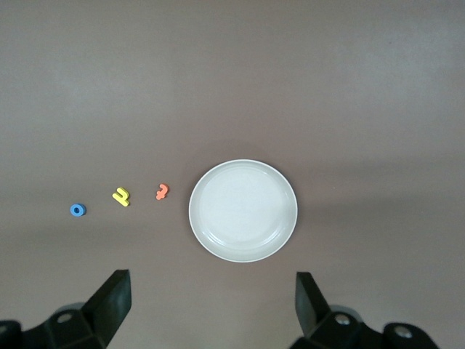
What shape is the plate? The plate is round.
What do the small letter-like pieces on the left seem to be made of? Plastic or foam
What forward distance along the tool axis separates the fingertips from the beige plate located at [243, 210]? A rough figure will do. about 14 inches
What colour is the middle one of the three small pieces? Yellow
